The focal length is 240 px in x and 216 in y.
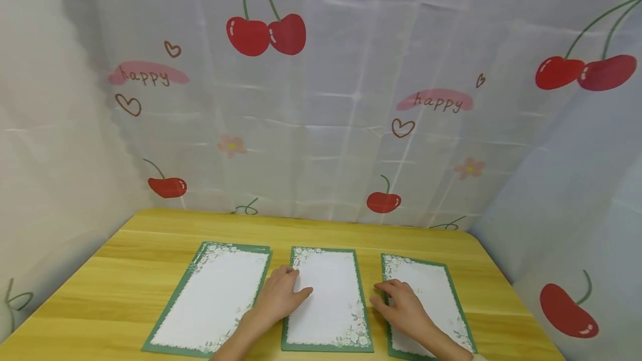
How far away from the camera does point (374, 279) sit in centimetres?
56.5

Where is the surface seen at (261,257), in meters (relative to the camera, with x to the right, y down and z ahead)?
(-0.141, 0.211, 0.589)

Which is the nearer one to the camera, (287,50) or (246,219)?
(287,50)

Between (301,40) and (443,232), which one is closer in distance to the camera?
(301,40)

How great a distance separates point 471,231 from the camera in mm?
729

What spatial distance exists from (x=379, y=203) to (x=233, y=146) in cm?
42.9

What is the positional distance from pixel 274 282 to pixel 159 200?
468 mm

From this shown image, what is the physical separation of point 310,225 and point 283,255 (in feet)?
0.454

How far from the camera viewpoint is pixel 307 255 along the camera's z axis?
609 millimetres

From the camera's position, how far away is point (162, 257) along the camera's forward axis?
570mm

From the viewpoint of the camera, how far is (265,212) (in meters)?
0.709

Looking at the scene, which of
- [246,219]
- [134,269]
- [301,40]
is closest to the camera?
[301,40]

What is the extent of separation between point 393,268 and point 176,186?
0.625 m

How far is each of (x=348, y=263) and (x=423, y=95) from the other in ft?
1.514

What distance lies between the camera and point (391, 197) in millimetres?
675

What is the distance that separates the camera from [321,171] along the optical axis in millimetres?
620

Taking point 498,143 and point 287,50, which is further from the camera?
point 498,143

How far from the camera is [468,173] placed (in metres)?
0.621

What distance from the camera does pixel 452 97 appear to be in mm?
500

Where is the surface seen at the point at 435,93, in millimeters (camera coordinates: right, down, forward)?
(243, -201, 499)

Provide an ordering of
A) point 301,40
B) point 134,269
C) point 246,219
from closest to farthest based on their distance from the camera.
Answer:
1. point 301,40
2. point 134,269
3. point 246,219

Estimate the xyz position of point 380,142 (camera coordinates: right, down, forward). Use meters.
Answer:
(0.146, -0.100, 0.564)

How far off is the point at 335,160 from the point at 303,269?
0.304 meters
